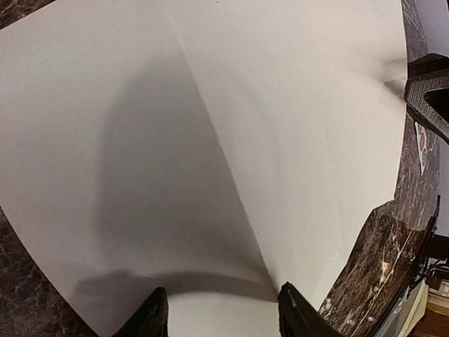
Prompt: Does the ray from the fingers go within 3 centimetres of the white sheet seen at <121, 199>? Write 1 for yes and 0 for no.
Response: 0

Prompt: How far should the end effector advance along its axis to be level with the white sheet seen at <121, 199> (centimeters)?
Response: 0.9

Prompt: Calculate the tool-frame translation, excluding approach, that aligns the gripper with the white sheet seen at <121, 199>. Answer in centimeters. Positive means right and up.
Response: -3.8, 4.3

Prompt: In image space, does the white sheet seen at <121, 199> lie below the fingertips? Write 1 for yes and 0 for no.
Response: 0

